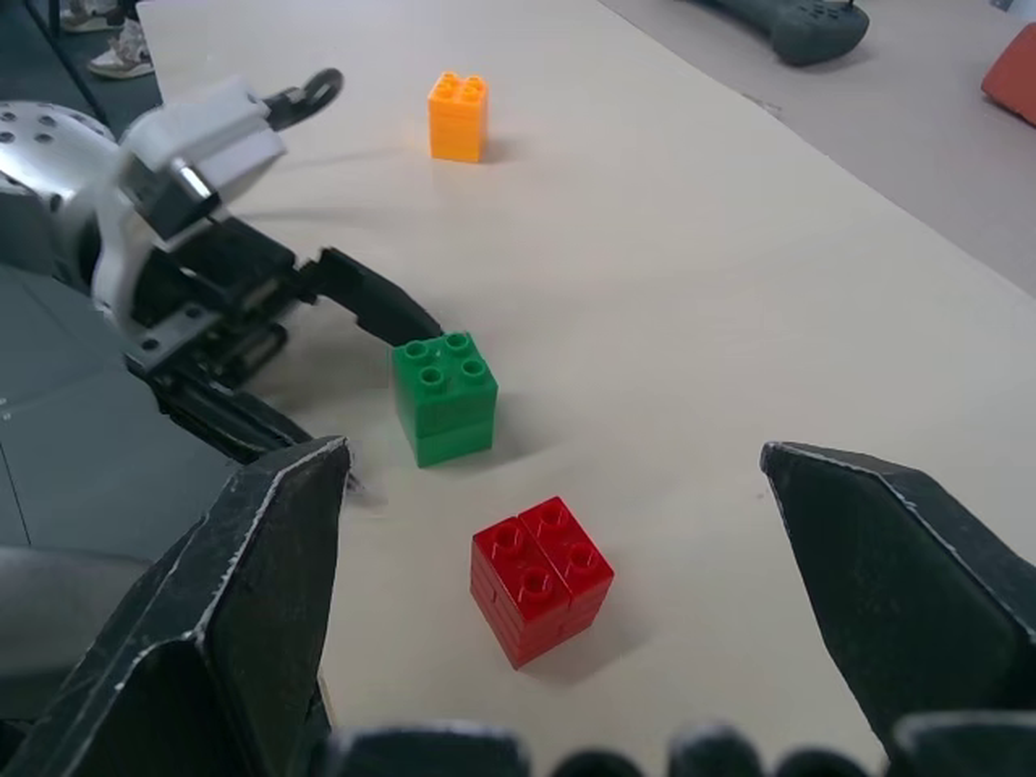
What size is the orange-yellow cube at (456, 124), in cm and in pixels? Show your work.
Actual span ≈ 4.6 cm
Edges: (454, 158), (460, 78)
Apparent span = sqrt((460 - 454)^2 + (158 - 78)^2) = 80 px
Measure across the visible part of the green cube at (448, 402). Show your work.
Actual span ≈ 4.5 cm
Edges: (430, 340), (463, 453)
Apparent span = sqrt((463 - 430)^2 + (453 - 340)^2) = 118 px
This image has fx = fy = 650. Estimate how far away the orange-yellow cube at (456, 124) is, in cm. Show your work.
Depth = focal length * actual span / apparent span = 650 * 4.6 / 80 = 37.4 cm
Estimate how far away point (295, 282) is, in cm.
25.6
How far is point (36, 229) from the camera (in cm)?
22.6
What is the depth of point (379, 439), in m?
0.252
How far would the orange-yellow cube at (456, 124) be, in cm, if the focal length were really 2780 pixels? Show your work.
Depth = focal length * actual span / apparent span = 2780 * 4.6 / 80 = 159.8 cm
